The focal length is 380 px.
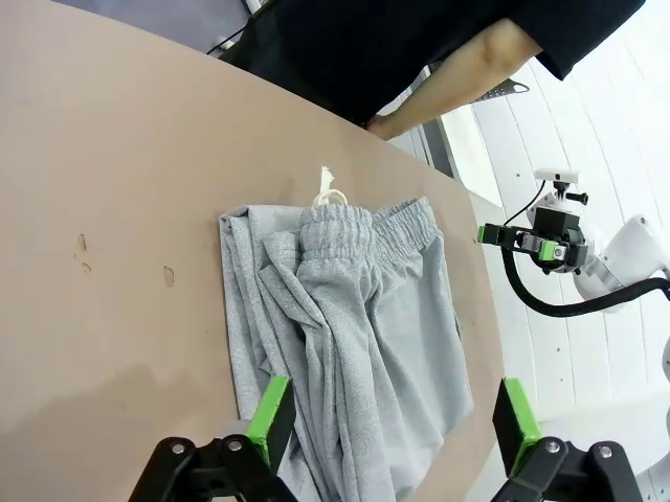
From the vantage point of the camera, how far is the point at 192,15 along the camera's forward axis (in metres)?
1.380

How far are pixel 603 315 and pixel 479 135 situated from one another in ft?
3.646

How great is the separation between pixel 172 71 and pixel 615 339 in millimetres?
2047

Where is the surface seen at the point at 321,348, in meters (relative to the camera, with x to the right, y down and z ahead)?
(-0.008, 0.061, 0.242)

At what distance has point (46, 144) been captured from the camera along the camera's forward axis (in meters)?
0.164

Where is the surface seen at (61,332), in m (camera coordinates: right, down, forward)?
(-0.139, 0.039, 0.155)

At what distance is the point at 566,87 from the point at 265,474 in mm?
2081

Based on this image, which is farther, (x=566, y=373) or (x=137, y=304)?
(x=566, y=373)

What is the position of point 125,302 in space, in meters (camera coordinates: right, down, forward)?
(-0.117, 0.026, 0.190)

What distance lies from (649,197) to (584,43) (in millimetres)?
1556

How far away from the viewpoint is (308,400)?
0.799 feet

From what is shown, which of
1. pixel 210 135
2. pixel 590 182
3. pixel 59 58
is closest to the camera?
pixel 59 58

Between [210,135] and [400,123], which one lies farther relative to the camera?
[400,123]

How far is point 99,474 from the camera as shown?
147 mm

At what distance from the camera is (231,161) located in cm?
28.2

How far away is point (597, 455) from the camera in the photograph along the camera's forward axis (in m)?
0.073

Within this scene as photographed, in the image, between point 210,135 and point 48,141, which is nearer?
point 48,141

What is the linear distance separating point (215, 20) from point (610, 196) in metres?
2.079

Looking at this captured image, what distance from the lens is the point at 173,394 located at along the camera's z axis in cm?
19.9

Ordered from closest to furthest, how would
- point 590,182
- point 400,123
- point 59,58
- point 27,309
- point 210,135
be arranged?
point 27,309 → point 59,58 → point 210,135 → point 400,123 → point 590,182

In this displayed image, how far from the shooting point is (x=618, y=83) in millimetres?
1376

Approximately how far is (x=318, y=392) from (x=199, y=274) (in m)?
0.109

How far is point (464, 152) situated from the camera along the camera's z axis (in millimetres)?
977
